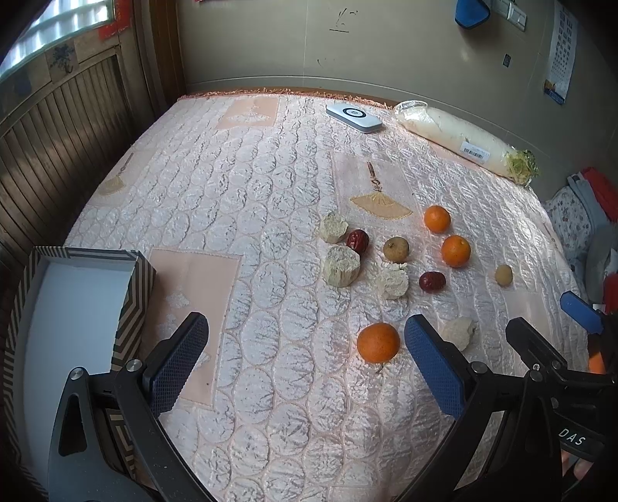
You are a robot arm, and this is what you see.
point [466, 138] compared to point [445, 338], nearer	point [445, 338]
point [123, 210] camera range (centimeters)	23.7
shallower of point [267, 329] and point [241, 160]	point [267, 329]
